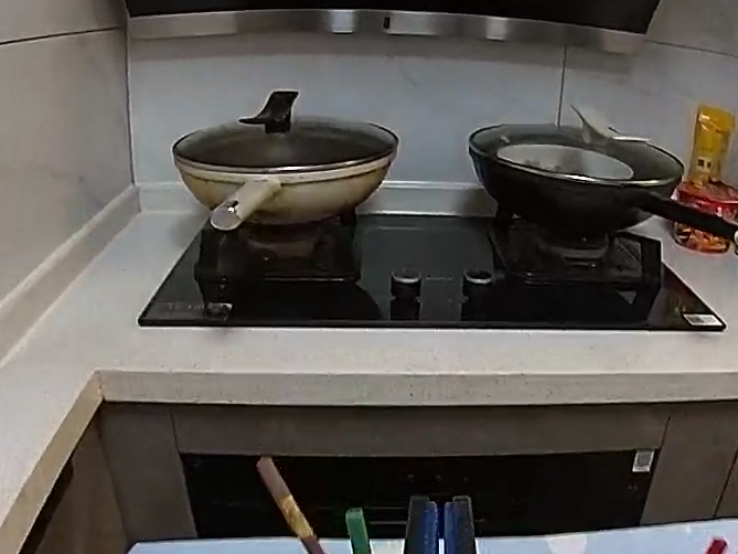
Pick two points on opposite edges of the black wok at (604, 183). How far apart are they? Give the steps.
True size ≈ 15.0 cm
Edge pixels: (596, 239), (611, 136)
Apparent size = sqrt((611 - 596)^2 + (239 - 136)^2) = 104 px
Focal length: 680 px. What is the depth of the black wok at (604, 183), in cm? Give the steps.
Depth = focal length * true size / apparent size = 680 * 15.0 / 104 = 98.1 cm
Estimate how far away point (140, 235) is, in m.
1.065
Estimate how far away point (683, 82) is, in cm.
118.4
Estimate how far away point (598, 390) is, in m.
0.755
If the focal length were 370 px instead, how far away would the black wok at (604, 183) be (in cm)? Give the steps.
Depth = focal length * true size / apparent size = 370 * 15.0 / 104 = 53.4 cm
